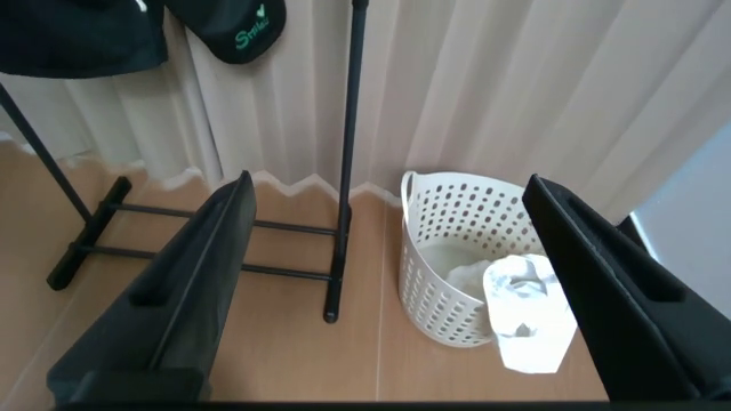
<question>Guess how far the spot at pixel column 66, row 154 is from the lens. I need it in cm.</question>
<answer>127.0</answer>
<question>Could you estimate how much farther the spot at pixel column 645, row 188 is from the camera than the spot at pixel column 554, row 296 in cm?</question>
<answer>45.4</answer>
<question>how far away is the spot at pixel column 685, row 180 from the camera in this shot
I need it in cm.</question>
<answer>108.2</answer>
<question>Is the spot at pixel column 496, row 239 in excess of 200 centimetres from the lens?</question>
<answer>no</answer>
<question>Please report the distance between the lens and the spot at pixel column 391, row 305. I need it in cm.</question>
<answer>106.1</answer>
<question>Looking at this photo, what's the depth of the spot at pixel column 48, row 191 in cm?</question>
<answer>121.9</answer>
